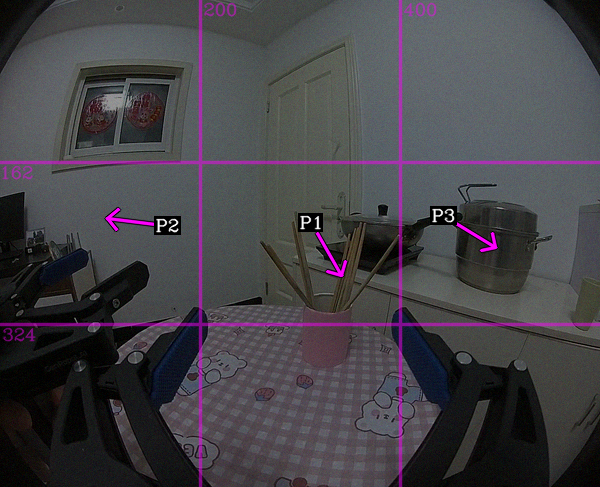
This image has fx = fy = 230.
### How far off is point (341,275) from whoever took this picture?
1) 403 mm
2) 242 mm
1

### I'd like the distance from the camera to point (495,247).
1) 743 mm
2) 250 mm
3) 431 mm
3

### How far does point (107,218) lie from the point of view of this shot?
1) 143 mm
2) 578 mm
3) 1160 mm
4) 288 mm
3

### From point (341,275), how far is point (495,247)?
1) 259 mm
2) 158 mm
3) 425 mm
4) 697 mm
3

